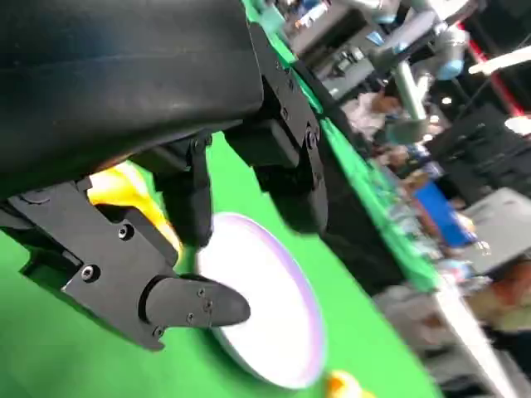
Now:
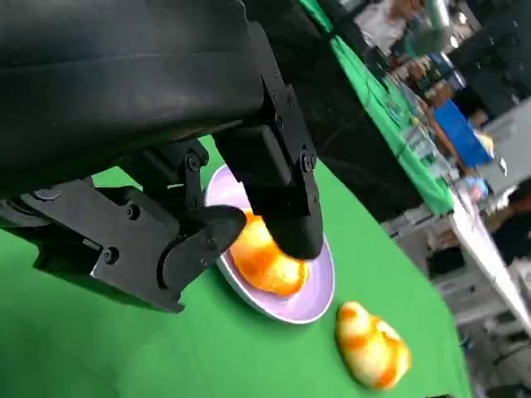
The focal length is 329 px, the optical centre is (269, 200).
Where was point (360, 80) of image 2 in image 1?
[347, 157]
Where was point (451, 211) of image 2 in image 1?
[434, 290]
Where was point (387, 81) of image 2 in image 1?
[371, 162]
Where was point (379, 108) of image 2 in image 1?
[365, 184]
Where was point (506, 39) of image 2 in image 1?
[474, 136]
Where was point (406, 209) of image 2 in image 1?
[391, 286]
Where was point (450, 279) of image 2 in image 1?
[437, 364]
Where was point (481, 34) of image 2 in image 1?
[452, 131]
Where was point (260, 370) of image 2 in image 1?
out of view
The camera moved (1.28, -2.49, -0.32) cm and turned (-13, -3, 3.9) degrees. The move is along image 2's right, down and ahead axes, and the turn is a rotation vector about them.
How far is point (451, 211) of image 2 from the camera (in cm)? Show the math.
Match in image 1: (434, 290)
Lens distortion: small
Corrected for the turn = (434, 290) rotated by (13, 3, -3.9) degrees = (454, 203)
Shift in y = 203 − 211 = -8 px, too small to triangulate
Estimated depth ≈ 114.6 cm
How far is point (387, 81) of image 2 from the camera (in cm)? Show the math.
Match in image 1: (371, 162)
Lens distortion: small
Corrected for the turn = (371, 162) rotated by (13, 3, -3.9) degrees = (391, 73)
Shift in y = 73 − 81 = -8 px, too small to triangulate
Estimated depth ≈ 142.8 cm
